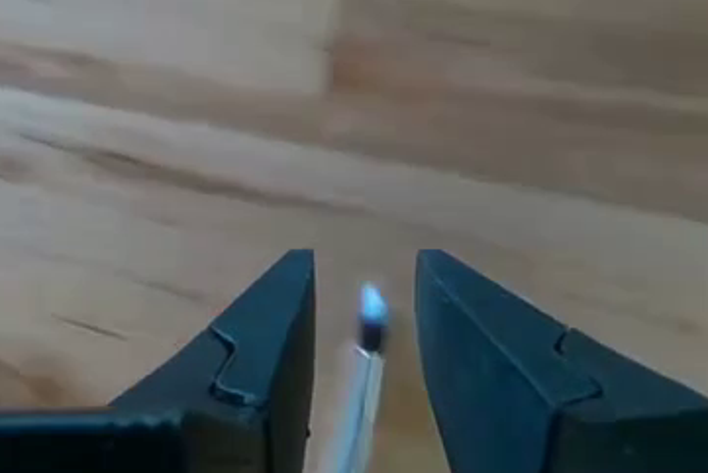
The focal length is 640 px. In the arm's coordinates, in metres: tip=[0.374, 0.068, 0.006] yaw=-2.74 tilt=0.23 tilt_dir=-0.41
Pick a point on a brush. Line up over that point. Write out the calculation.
Brush: pixel (359, 401)
Where the gripper would land: (379, 251)
Gap right in the image ≈ -0.003 m
Gap up in the image ≈ -0.032 m
Image right, in the arm's axes = (cos(yaw), sin(yaw)) = (cos(-2.74), sin(-2.74)) = (-0.920, -0.391)
Image up, in the arm's axes = (-sin(yaw), cos(yaw)) = (0.391, -0.920)
Move = gap right · image right + gap up · image up = -0.003 · (-0.920, -0.391) + (-0.032) · (0.391, -0.920) = (-0.010, 0.031) m
Goal = tip + move = (0.374, 0.068) + (-0.010, 0.031) = (0.364, 0.099) m
Distance to move = √((-0.010)² + 0.031²) = 0.033 m
Lined up before moving (within 0.02 m)? 0.033 ≥ 0.02, so no
